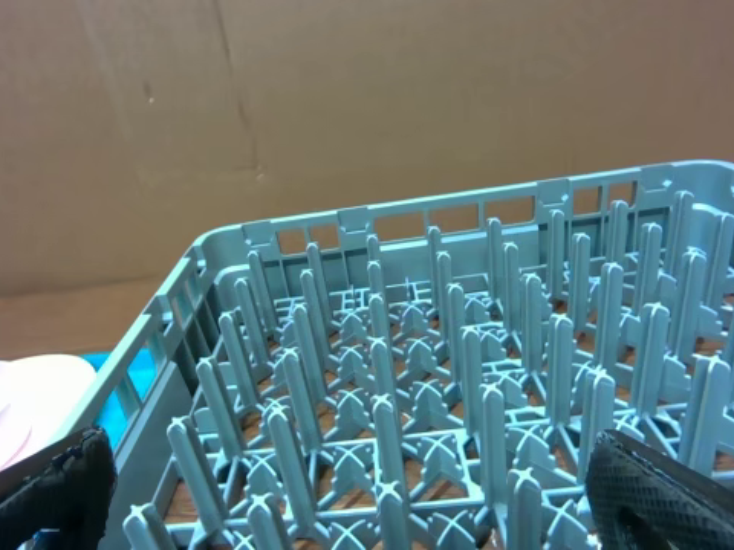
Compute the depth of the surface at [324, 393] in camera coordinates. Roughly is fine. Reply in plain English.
I'd estimate 15 inches.
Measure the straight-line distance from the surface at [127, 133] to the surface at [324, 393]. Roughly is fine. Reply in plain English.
Around 16 inches, point to point.
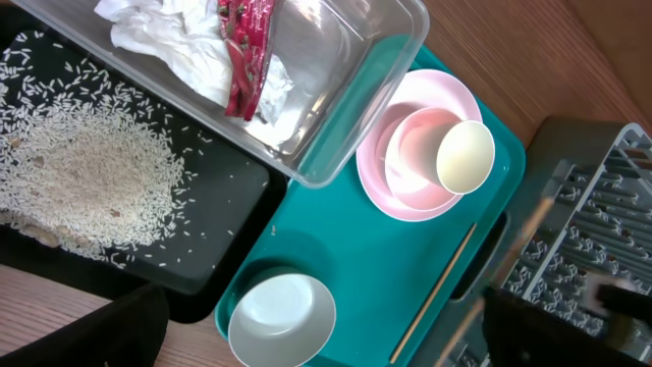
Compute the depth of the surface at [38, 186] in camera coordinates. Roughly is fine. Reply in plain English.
I'd estimate 12 inches.
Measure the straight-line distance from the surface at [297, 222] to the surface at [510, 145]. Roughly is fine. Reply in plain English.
Around 13 inches, point to point.
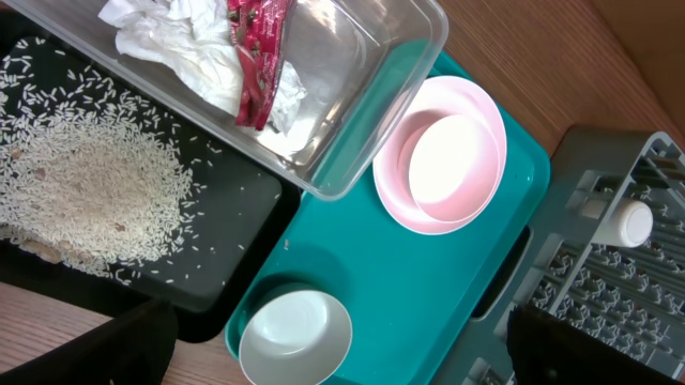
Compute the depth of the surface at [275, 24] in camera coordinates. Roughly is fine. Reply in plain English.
I'd estimate 11 inches.
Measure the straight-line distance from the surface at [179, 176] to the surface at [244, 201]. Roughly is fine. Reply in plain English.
Around 3 inches, point to point.
